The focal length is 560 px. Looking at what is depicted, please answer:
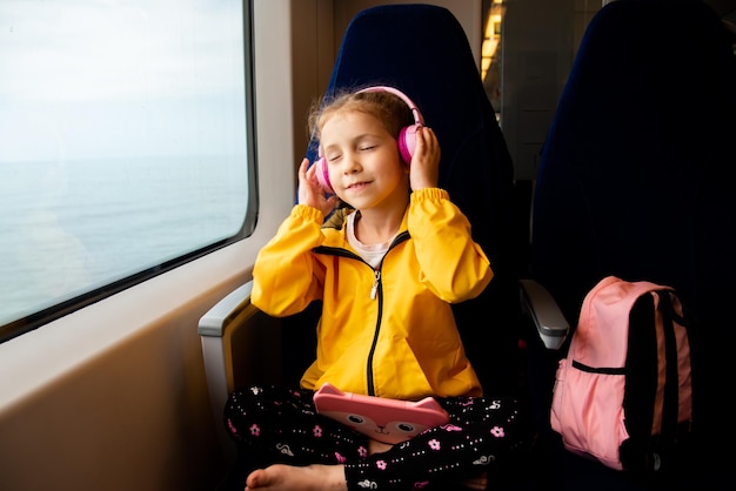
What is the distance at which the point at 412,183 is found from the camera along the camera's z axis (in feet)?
4.09

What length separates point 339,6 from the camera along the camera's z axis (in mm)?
2146

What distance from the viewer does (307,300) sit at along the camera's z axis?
1.34 meters

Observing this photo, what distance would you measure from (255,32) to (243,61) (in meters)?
0.11

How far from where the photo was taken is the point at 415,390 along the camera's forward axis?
1175 millimetres

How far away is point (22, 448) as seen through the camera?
0.81 metres

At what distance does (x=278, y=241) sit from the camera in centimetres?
129

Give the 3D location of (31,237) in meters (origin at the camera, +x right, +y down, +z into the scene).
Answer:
(-0.66, -0.02, 1.10)

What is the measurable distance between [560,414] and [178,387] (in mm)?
827

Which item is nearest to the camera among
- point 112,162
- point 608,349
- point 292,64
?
point 608,349

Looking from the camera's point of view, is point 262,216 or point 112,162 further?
point 262,216

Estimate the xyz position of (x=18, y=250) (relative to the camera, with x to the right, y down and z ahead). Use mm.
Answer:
(-669, 10, 1068)

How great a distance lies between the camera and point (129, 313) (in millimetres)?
1151

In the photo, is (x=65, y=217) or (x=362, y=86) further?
(x=362, y=86)

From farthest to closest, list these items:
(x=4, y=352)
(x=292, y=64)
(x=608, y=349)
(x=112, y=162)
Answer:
(x=292, y=64) → (x=112, y=162) → (x=608, y=349) → (x=4, y=352)

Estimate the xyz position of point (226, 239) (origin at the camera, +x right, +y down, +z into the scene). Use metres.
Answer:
(-0.48, -0.02, 1.89)

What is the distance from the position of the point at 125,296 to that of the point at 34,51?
53 centimetres

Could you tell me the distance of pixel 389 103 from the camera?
1.31 m

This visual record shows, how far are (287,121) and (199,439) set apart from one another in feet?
3.43

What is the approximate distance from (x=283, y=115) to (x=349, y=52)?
1.59 ft

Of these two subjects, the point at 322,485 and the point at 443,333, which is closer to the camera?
the point at 322,485

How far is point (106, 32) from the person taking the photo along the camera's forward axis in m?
1.28

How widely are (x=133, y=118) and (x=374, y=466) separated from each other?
101cm
